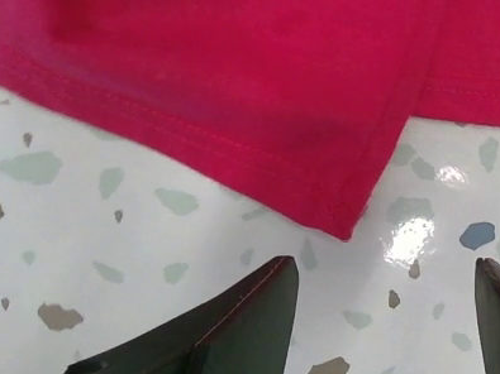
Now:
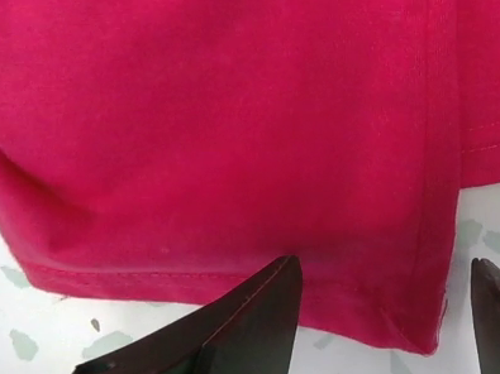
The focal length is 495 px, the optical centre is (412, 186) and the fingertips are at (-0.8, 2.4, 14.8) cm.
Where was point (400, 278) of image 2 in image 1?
[343, 171]
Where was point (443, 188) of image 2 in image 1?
[399, 111]
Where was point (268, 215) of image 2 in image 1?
[255, 84]
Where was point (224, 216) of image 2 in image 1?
[216, 71]
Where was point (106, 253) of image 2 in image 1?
[97, 64]
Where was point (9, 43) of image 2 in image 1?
out of view
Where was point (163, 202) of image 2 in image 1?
[166, 40]
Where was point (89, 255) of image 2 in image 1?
[79, 60]
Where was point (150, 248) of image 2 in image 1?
[143, 72]
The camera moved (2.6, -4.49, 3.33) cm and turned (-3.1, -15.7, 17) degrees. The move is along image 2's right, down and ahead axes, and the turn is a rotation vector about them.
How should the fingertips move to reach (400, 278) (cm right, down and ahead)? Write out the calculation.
Match in image 1: (343, 171)
Lens distortion: small
Corrected for the turn = (343, 171) rotated by (3.1, 15.7, -17) degrees = (472, 145)
Parallax in y = 145 - 278 = -133 px
Pixels from centre = 145 - 186 = -41 px
Depth = (focal length * move down - pixels from centre * move ahead) / parallax = (495 * (-4.49) - (-41) * 3.33) / (-133) = (-2222.55 - (-136.53)) / (-133) = -2086.02 / (-133) = 15.7 cm
Right of the camera = (x - centre x) * depth / focal length = (400 - 412) * 15.7 / 495 = -0.4 cm
Down from the camera = (y - centre y) * depth / focal length = (278 - 186) * 15.7 / 495 = 2.9 cm
Offset = (right, down, depth) - fingertips = (-0.4, 2.9, 15.7) - (-0.8, 2.4, 14.8) = (0.4, 0.5, 0.9) cm
Would closing now pinch that exact spot? yes
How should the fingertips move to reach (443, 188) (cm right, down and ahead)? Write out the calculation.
Match in image 1: (399, 111)
Lens distortion: small
Corrected for the turn = (399, 111) rotated by (3.1, 15.7, -17) degrees = (509, 68)
Parallax in y = 68 - 188 = -120 px
Pixels from centre = 68 - 186 = -118 px
Depth = (focal length * move down - pixels from centre * move ahead) / parallax = (495 * (-4.49) - (-118) * 3.33) / (-120) = (-2222.55 - (-392.94)) / (-120) = -1829.61 / (-120) = 15.2 cm
Right of the camera = (x - centre x) * depth / focal length = (443 - 412) * 15.2 / 495 = 1.0 cm
Down from the camera = (y - centre y) * depth / focal length = (188 - 186) * 15.2 / 495 = 0.1 cm
Offset = (right, down, depth) - fingertips = (1.0, 0.1, 15.2) - (-0.8, 2.4, 14.8) = (1.8, -2.3, 0.4) cm
Would closing now pinch that exact spot? no
